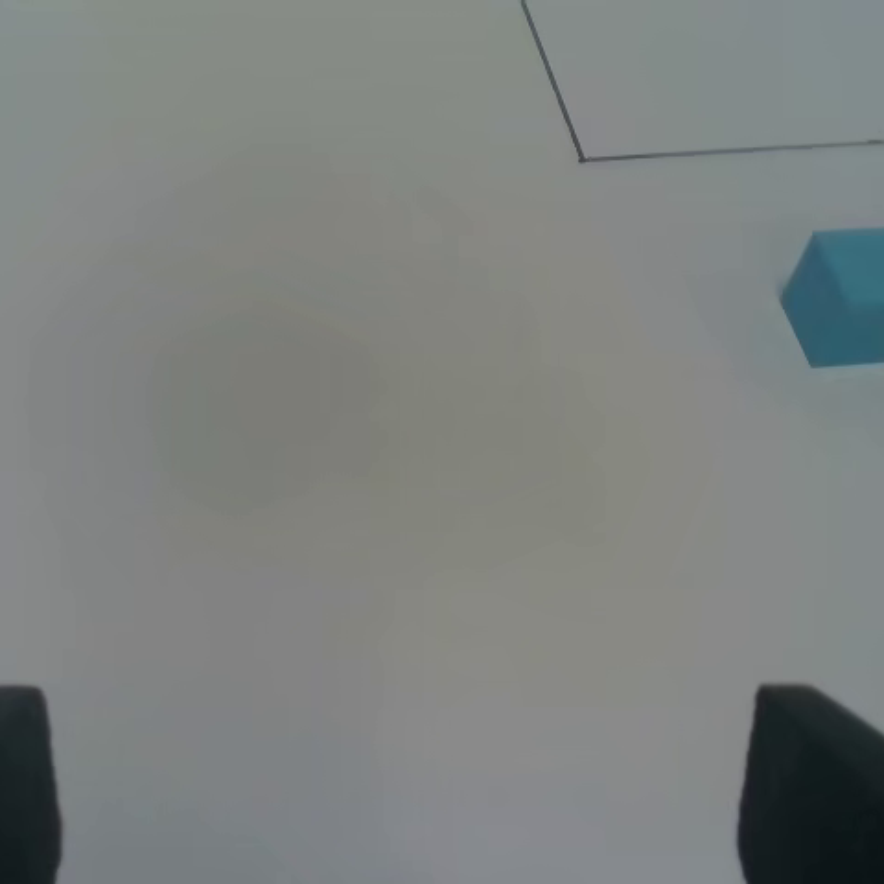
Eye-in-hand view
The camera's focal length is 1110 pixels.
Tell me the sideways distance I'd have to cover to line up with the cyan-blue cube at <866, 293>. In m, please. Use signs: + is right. +0.187
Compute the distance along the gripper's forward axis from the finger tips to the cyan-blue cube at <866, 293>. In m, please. 0.323
